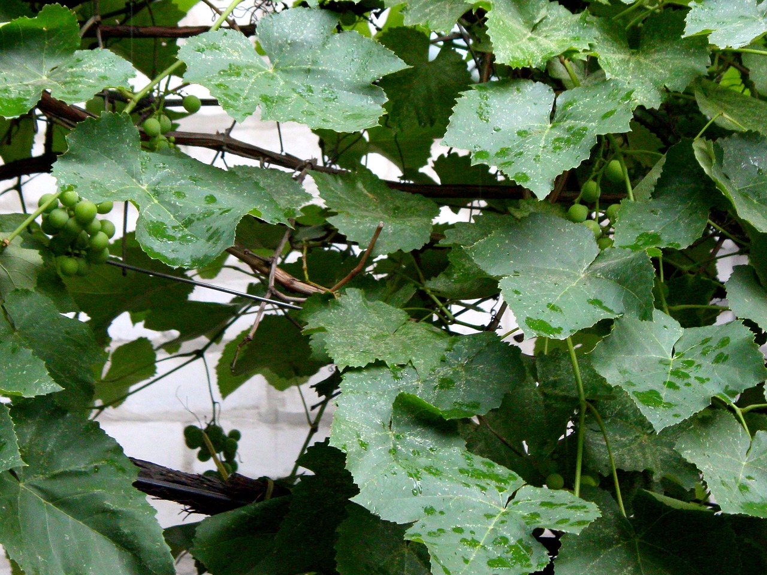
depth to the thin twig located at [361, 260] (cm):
69
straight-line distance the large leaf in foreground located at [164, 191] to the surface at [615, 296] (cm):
27
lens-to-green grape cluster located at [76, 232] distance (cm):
68
